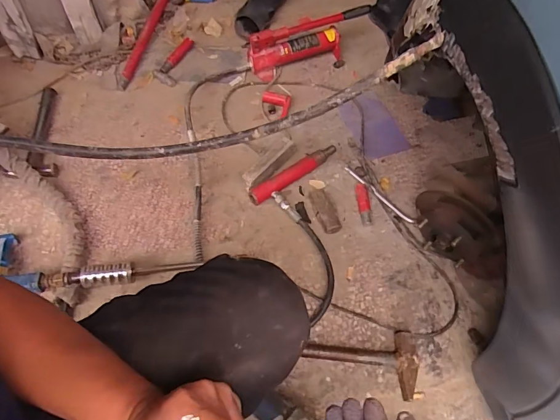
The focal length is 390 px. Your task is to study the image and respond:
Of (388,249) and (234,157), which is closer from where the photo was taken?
(388,249)

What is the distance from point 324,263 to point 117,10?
3.394 feet

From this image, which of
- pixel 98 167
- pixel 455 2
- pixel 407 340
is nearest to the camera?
pixel 455 2

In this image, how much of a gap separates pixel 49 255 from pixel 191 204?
334mm

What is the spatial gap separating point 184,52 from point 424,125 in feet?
2.534

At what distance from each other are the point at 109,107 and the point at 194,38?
37.4 centimetres

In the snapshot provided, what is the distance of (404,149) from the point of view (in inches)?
42.29

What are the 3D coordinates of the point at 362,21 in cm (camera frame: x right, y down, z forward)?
(27.0, -61.8, 128.5)

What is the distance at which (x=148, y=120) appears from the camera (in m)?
1.108

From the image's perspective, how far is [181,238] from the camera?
2.990 feet

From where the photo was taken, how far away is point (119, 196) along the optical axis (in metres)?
0.969

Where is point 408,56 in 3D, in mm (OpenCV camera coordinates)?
(190, -226, 577)

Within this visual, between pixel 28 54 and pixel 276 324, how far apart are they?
4.134 ft

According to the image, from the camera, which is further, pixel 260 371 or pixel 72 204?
pixel 72 204

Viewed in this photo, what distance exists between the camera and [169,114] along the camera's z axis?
44.19 inches

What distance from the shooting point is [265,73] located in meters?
1.213

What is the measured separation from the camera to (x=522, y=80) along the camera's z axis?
0.451 m

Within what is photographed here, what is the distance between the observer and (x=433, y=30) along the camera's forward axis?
57.9 cm

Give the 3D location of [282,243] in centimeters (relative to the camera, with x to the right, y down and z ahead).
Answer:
(0.5, 8.0, 93.3)

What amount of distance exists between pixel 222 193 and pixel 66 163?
0.413 meters

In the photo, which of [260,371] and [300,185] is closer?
[260,371]

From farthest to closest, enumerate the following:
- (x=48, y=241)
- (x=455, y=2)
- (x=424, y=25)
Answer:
(x=48, y=241) → (x=424, y=25) → (x=455, y=2)

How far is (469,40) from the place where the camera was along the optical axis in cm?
51.1
